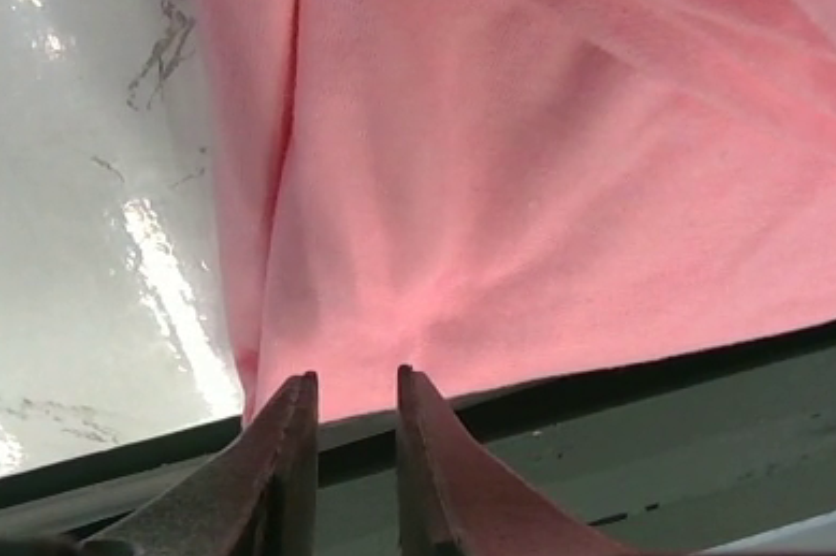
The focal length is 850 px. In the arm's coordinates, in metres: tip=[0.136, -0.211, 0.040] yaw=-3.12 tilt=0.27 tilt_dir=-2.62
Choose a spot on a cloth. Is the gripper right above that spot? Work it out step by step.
Cloth: pixel (604, 69)
Spot straight below the gripper: (330, 319)
Offset right in the picture ≈ 0.048 m
Offset up in the picture ≈ 0.047 m
Picture right, in the arm's axes = (cos(yaw), sin(yaw)) = (cos(-3.12), sin(-3.12)) = (-1.000, -0.022)
Picture up, in the arm's axes = (-sin(yaw), cos(yaw)) = (0.022, -1.000)
Move = offset right × picture right + offset up × picture up = 0.048 × (-1.000, -0.022) + 0.047 × (0.022, -1.000) = (-0.047, -0.048) m
Target = tip + move = (0.136, -0.211) + (-0.047, -0.048) = (0.089, -0.259) m
Length of the move = √((-0.047)² + (-0.048)²) = 0.067 m
Lined up (within 0.02 m)? 0.067 ≥ 0.02, so no
